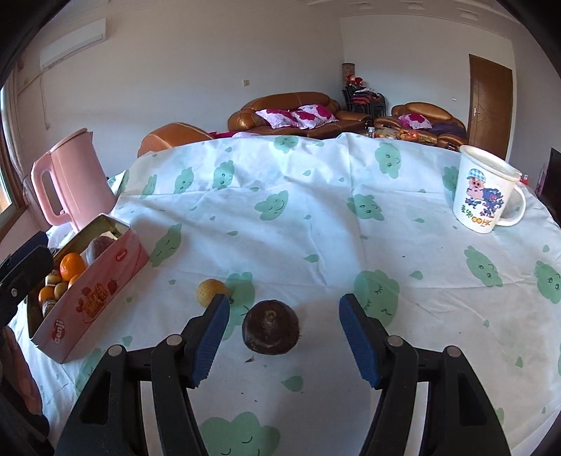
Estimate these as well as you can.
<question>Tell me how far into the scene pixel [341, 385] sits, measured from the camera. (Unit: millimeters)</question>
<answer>111 millimeters.</answer>
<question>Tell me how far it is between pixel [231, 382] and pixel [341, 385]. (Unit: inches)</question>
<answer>2.9 inches.</answer>
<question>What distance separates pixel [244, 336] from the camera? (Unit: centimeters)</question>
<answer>13.3 centimeters.</answer>
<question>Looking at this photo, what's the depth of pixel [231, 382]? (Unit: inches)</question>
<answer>4.7 inches.</answer>
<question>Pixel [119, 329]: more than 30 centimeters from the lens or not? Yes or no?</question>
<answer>No.</answer>
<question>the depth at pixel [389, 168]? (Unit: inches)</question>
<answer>11.7 inches.</answer>
